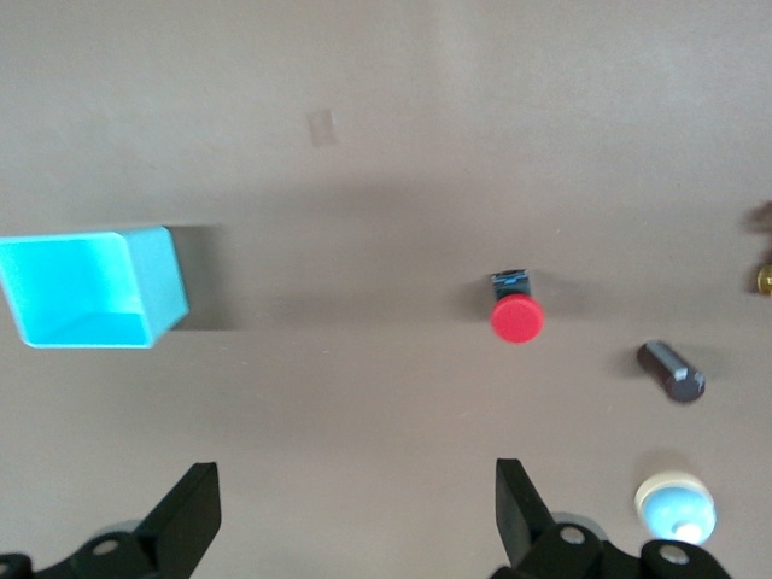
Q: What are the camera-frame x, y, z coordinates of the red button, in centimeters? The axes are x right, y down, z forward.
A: [9.6, 1.4, 34.5]
